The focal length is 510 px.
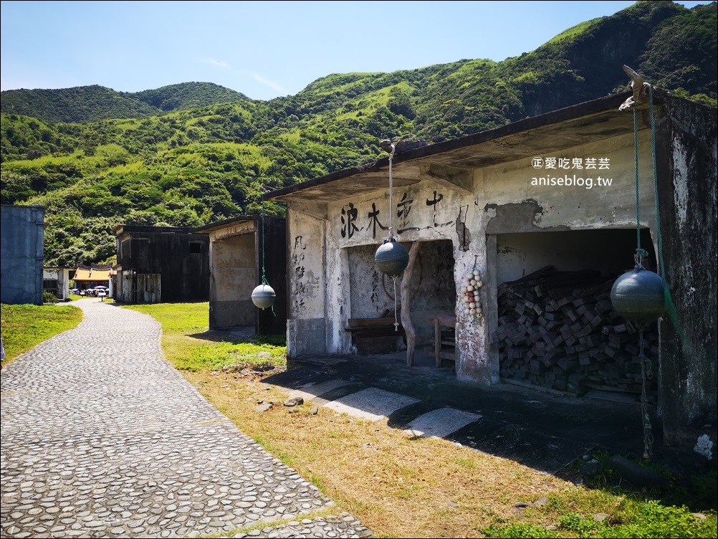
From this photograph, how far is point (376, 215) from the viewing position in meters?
10.8

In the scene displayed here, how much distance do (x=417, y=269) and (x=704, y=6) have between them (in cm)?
6032

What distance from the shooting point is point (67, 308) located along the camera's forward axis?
2641 cm

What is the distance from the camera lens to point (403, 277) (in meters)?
10.8

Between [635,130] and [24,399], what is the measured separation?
583 centimetres

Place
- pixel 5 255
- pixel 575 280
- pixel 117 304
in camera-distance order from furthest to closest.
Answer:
pixel 117 304
pixel 575 280
pixel 5 255

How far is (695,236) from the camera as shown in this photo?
5477 millimetres

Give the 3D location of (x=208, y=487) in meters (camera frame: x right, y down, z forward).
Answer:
(-1.39, 2.03, 4.75)

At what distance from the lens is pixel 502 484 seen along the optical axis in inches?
196

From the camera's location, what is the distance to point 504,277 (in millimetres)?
8953

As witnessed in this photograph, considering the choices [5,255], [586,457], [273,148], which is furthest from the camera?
[273,148]

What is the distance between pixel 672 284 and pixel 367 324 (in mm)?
7437

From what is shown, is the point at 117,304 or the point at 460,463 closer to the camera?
the point at 460,463

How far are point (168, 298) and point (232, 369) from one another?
28511 mm

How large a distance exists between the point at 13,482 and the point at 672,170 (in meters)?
6.50

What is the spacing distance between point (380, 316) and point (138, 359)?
570 centimetres

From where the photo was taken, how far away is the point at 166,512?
4258 millimetres

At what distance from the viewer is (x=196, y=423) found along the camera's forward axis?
21.9 feet

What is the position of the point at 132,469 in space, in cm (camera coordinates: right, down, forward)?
(-223, 196, 504)

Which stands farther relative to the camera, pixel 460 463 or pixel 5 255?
pixel 460 463

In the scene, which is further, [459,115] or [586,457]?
[459,115]

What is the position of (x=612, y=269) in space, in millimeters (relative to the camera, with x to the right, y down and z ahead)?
(5166, 7, 10445)

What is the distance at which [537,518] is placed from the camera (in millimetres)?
4258
